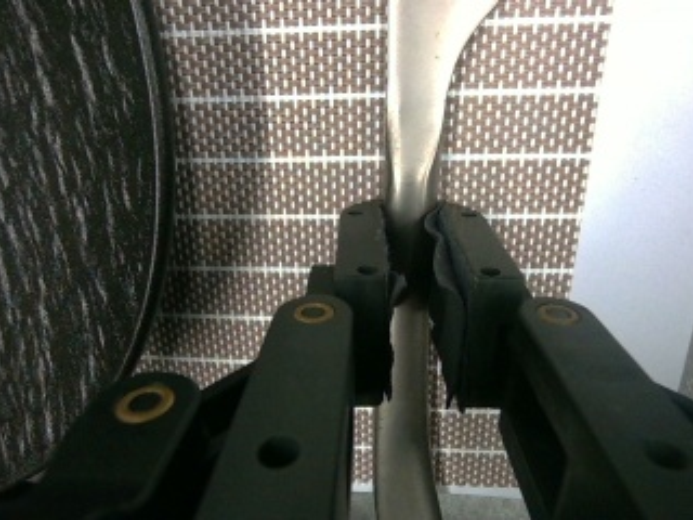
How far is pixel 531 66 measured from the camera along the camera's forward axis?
8.8cm

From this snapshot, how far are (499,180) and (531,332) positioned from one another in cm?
4.1

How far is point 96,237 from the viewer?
0.322ft

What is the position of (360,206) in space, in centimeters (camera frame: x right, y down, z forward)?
(0.3, -1.1, 9.6)

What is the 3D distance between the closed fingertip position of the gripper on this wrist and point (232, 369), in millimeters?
52

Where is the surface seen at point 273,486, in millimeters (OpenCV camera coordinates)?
(-7, 22, 46)

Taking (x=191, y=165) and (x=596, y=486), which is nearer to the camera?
(x=596, y=486)

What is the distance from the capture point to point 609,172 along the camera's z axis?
9.4cm

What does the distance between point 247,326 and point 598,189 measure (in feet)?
0.283

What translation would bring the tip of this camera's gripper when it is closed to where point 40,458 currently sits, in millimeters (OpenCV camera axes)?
(-92, 42, 7)

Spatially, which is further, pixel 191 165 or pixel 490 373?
pixel 191 165

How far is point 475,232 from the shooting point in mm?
85

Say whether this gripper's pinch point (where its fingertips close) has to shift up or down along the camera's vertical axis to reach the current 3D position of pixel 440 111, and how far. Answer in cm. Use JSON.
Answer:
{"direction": "up", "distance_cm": 3.5}

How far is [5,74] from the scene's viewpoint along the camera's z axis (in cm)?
9.3

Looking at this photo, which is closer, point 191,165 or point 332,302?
point 332,302

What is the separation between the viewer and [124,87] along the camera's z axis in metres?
0.084

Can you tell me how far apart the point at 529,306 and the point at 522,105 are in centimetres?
4.3

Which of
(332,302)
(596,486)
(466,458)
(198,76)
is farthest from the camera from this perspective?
(466,458)

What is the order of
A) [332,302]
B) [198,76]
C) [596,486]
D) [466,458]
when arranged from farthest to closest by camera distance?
[466,458] > [198,76] > [332,302] > [596,486]

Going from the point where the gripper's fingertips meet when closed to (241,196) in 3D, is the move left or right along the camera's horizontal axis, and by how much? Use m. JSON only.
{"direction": "left", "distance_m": 0.040}

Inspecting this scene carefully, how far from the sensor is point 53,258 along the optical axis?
0.104m

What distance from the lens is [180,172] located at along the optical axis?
10.6 centimetres

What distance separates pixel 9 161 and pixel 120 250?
0.102 feet

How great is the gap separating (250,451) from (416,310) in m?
0.055

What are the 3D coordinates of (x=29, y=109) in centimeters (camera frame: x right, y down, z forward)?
(-6.2, -2.9, 9.4)

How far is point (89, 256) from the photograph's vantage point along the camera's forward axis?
0.329 ft

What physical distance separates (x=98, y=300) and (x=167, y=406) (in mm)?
54
